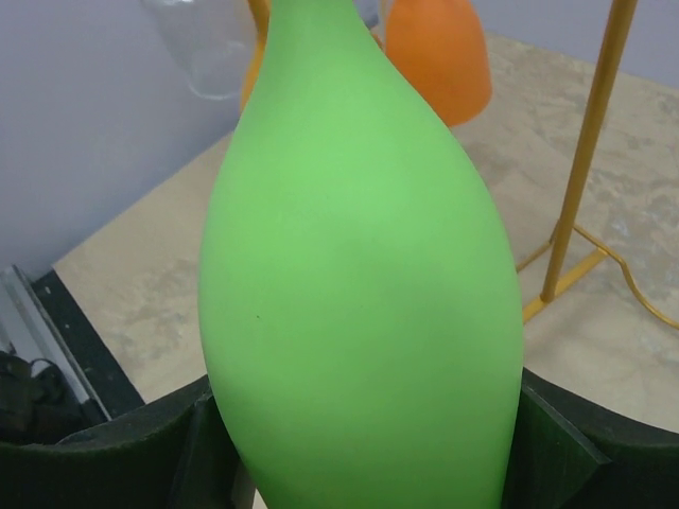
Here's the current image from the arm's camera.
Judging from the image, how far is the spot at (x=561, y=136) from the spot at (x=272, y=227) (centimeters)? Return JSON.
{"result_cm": 57.6}
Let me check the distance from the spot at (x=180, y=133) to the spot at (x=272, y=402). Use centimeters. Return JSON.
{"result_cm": 69.5}
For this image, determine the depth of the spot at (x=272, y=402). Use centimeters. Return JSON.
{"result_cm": 7.6}
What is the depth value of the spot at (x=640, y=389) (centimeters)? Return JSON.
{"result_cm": 36.6}
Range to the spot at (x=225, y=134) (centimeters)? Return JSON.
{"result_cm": 75.1}
